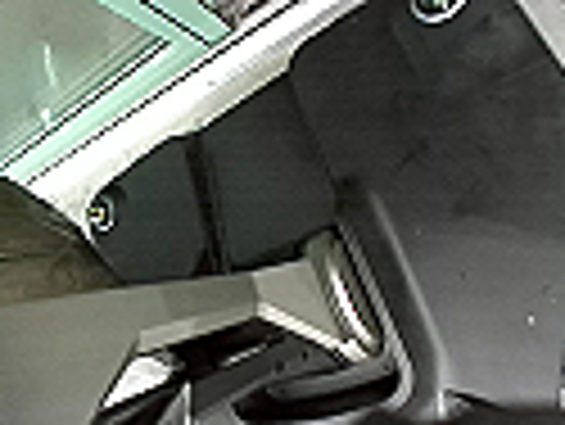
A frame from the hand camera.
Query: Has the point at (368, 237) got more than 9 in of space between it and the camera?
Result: Yes
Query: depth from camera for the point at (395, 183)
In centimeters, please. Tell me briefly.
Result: The distance between the lens and the point at (395, 183) is 43.3 cm.
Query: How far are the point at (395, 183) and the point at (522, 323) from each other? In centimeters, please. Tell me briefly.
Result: The point at (395, 183) and the point at (522, 323) sit about 17.2 cm from each other.
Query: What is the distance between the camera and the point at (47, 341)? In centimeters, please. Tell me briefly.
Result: From the viewpoint of this photo, the point at (47, 341) is 15.4 cm away.
